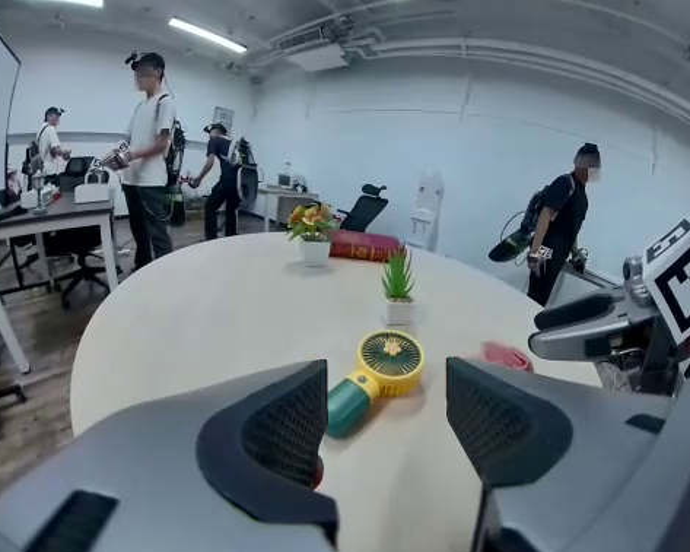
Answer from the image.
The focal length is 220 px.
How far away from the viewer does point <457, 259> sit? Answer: Roughly 2.50 meters.
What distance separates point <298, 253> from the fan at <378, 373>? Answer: Roughly 0.49 meters.
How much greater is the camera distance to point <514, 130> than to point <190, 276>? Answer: The gap is 1.34 meters.
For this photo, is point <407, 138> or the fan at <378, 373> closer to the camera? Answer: The fan at <378, 373> is closest.
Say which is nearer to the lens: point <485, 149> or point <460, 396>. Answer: Point <460, 396> is the nearer one.
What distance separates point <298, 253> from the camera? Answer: Maybe 0.65 meters.
